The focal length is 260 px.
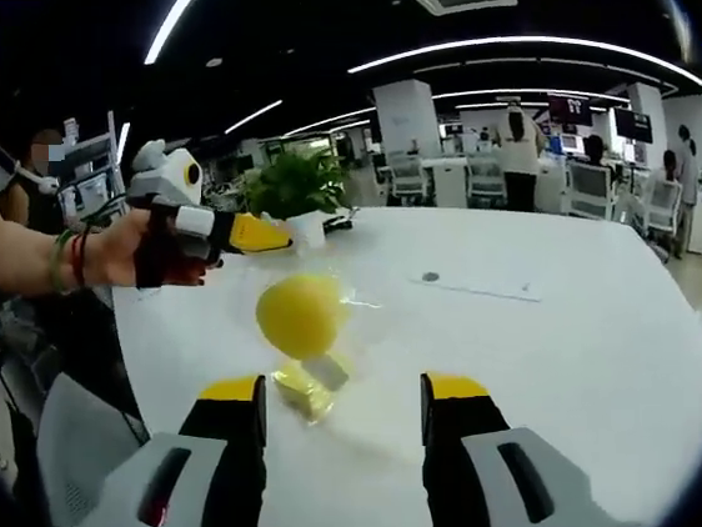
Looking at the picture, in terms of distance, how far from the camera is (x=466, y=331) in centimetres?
38.8

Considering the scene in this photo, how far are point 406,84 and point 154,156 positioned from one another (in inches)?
237.59

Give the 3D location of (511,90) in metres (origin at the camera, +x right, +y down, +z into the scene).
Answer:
(3.732, -3.947, 4.238)

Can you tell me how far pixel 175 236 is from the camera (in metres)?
0.194

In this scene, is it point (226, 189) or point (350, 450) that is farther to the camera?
point (226, 189)

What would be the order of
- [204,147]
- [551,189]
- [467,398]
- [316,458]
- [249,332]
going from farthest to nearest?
[204,147] > [551,189] > [249,332] > [316,458] > [467,398]

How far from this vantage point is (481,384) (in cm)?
29.0

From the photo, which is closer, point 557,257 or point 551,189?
point 557,257

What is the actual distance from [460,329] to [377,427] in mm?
215

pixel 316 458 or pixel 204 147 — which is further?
pixel 204 147

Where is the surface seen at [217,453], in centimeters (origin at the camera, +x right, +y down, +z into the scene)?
(-3.5, 5.1, 5.0)

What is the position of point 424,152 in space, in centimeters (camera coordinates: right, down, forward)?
(156.2, -233.7, 509.9)

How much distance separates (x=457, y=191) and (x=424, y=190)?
1.443ft

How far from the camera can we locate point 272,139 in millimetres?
5426

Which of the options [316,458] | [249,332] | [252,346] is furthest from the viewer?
[249,332]

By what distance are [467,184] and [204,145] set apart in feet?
18.349

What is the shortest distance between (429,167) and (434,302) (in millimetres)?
3024

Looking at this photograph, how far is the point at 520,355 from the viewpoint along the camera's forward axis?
31.0 centimetres

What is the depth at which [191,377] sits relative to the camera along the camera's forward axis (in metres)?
0.377

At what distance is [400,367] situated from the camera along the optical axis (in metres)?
0.353

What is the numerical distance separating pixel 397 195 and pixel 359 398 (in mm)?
3403

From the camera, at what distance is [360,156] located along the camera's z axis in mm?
5508

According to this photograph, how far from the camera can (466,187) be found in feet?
9.527
